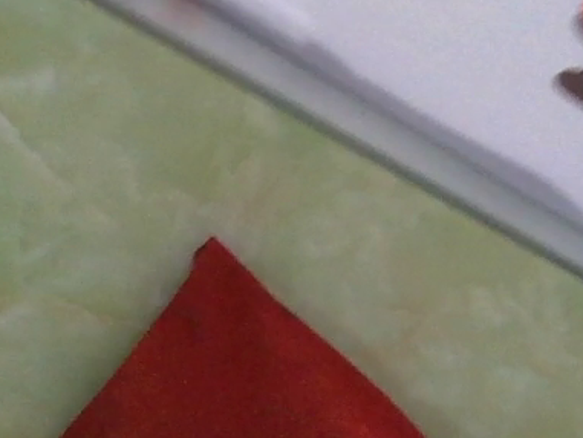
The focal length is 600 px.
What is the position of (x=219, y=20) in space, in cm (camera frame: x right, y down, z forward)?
(-3.1, -8.7, 27.2)

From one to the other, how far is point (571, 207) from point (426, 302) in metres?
0.108

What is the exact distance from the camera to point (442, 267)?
27.6 cm

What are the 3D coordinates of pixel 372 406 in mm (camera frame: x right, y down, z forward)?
(32, 74, 231)

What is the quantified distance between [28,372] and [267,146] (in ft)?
0.416

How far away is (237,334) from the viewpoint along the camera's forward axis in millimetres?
221

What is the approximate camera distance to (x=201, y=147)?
25.0 cm

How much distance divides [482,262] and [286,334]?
0.111 meters

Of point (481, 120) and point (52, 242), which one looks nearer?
point (52, 242)

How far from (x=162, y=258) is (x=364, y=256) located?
0.285 feet

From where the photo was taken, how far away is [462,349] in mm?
268

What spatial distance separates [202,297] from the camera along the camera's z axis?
22.5 cm

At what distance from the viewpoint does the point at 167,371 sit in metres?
0.209

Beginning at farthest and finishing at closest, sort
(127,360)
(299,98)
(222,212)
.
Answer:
1. (299,98)
2. (222,212)
3. (127,360)

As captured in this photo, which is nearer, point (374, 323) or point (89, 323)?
point (89, 323)

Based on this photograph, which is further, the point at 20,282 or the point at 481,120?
the point at 481,120

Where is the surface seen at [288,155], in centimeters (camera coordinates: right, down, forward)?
(-0.1, -2.7, 26.2)

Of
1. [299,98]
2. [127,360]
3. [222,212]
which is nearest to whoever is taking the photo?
[127,360]

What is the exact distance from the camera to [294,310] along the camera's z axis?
0.246 metres

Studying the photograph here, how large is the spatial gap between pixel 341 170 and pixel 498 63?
0.079 m

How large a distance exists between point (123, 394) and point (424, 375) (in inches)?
5.05

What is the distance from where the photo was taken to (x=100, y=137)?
23.6cm

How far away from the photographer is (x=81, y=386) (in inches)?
8.34
